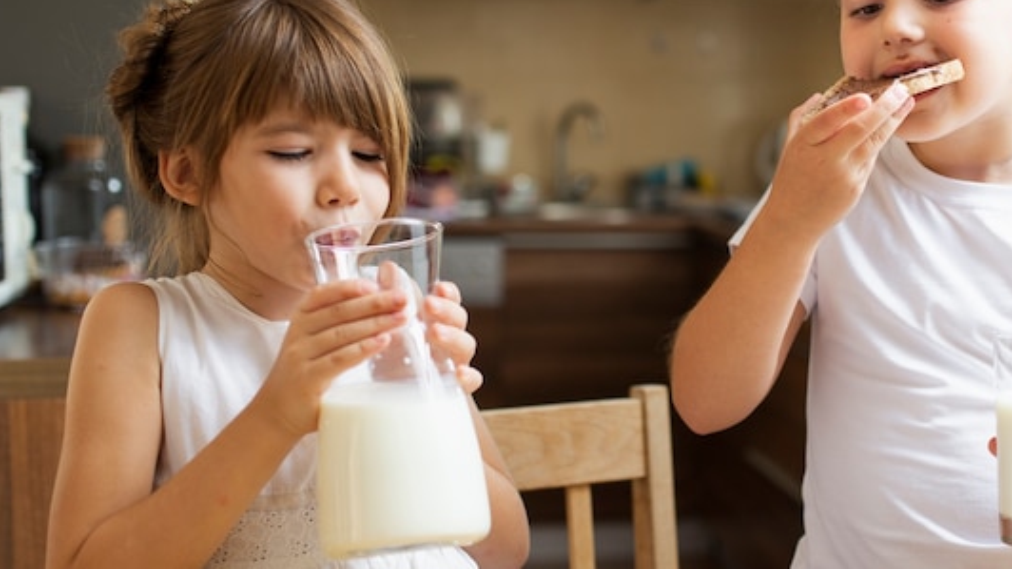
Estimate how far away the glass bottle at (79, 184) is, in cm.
174.5
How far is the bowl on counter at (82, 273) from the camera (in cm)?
156.0
